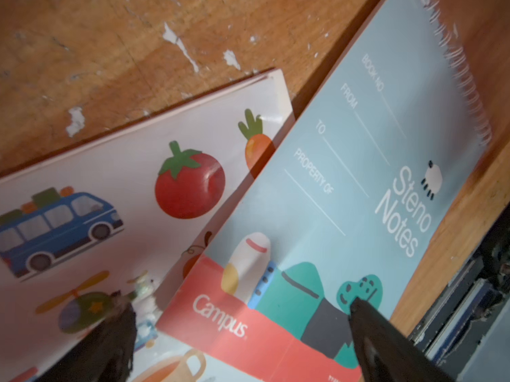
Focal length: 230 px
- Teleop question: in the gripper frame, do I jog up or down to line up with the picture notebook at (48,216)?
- Up.
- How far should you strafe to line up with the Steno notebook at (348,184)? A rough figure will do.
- Right by 69 millimeters.
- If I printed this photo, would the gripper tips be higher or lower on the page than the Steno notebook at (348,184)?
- Lower.
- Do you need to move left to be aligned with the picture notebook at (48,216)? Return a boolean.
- True
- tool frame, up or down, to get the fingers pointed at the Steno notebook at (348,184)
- Up.
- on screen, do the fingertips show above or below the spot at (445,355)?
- Above.
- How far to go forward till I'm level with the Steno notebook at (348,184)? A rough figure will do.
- About 62 millimeters.
